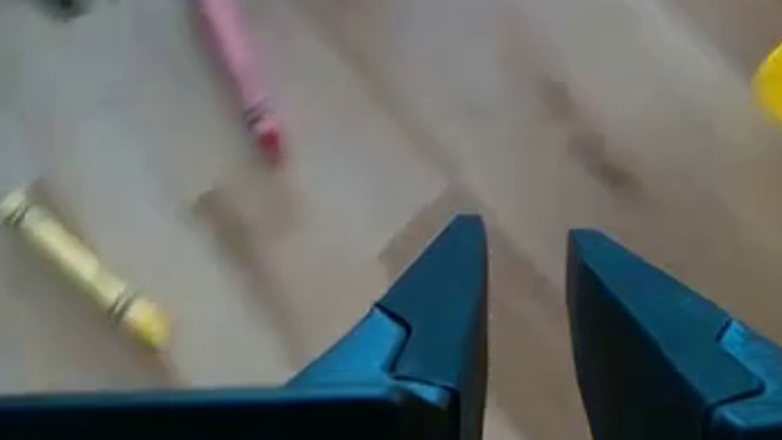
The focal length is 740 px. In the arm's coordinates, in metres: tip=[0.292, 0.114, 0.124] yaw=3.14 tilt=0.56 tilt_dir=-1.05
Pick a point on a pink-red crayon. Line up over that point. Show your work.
Pink-red crayon: at (221, 14)
Where the gripper would land: (633, 234)
Offset right in the image ≈ -0.153 m
Offset up in the image ≈ 0.084 m
Image right, in the arm's axes = (cos(yaw), sin(yaw)) = (cos(3.14), sin(3.14)) = (-1.000, 0.002)
Image up, in the arm's axes = (-sin(yaw), cos(yaw)) = (-0.002, -1.000)
Move = offset right * image right + offset up * image up = -0.153 * (-1.000, 0.002) + 0.084 * (-0.002, -1.000) = (0.153, -0.084) m
Target = tip + move = (0.292, 0.114) + (0.153, -0.084) = (0.445, 0.030) m
Distance to move = sqrt(0.153^2 + (-0.084)^2) = 0.175 m
Already lined up (within 0.02 m)? 0.175 >= 0.02, so no
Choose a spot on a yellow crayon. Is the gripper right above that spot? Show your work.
Yellow crayon: at (23, 216)
Where the gripper would land: (633, 234)
Offset right in the image ≈ -0.242 m
Offset up in the image ≈ 0.006 m
Image right, in the arm's axes = (cos(yaw), sin(yaw)) = (cos(3.14), sin(3.14)) = (-1.000, 0.002)
Image up, in the arm's axes = (-sin(yaw), cos(yaw)) = (-0.002, -1.000)
Move = offset right * image right + offset up * image up = -0.242 * (-1.000, 0.002) + 0.006 * (-0.002, -1.000) = (0.242, -0.006) m
Target = tip + move = (0.292, 0.114) + (0.242, -0.006) = (0.534, 0.108) m
Distance to move = sqrt(0.242^2 + (-0.006)^2) = 0.242 m
Lined up (within 0.02 m)? 0.242 >= 0.02, so no
